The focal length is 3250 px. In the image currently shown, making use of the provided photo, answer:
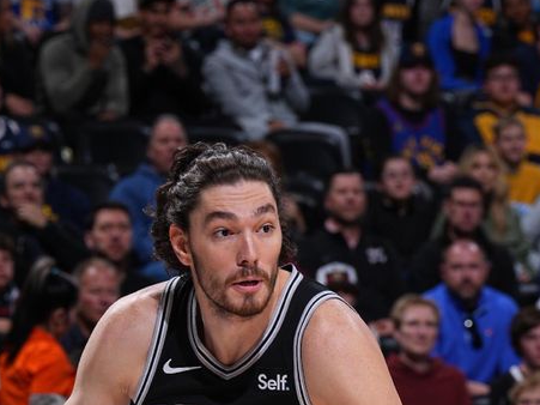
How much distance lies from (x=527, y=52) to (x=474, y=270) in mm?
7539

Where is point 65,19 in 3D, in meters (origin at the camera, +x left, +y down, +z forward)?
(1.57, -1.40, 25.00)

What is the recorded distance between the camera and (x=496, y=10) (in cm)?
2853

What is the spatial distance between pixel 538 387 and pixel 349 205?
139 inches

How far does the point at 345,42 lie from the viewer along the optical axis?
26.1 meters

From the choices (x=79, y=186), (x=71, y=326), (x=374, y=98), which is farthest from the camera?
(x=374, y=98)

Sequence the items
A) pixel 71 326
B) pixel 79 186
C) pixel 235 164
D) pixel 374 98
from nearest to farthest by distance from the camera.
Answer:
pixel 235 164 < pixel 71 326 < pixel 79 186 < pixel 374 98

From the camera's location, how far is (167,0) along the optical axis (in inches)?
931

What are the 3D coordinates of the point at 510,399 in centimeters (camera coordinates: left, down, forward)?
(-132, 108, 1781)

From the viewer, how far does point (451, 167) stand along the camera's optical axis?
931 inches

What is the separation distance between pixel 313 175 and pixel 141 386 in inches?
579

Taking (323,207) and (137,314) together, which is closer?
(137,314)

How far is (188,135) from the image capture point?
73.8 ft

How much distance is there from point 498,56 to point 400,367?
7.78m

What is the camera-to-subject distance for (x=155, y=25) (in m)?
23.4

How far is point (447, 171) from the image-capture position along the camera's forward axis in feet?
77.2

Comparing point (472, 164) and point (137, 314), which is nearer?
point (137, 314)

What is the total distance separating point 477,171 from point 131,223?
12.1 ft

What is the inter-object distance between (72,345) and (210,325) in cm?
933

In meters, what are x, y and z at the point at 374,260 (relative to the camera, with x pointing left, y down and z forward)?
(-0.66, 0.37, 20.61)

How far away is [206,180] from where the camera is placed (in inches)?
328

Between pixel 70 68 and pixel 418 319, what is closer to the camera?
pixel 418 319

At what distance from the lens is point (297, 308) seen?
8258mm
